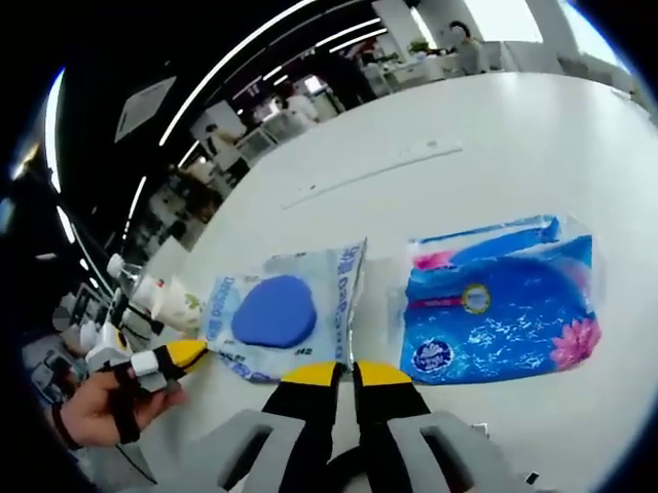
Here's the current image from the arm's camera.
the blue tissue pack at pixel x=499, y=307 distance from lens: 0.101 metres
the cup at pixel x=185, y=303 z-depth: 0.216 metres
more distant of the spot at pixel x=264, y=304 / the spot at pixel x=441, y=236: the spot at pixel x=264, y=304
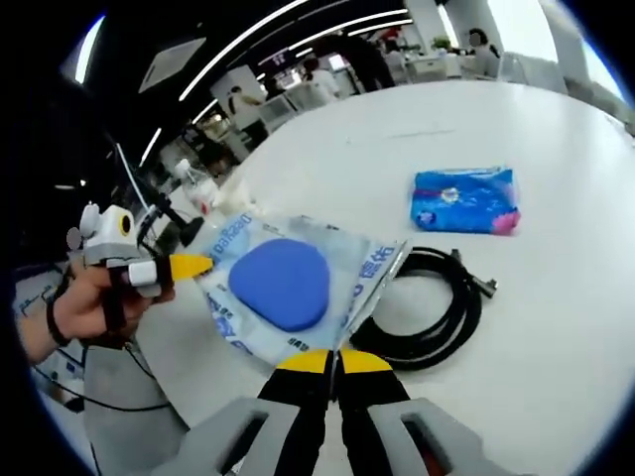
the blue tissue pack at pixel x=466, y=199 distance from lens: 0.194 metres
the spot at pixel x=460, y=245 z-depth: 0.176 metres
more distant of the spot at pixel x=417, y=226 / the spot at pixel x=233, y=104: the spot at pixel x=233, y=104
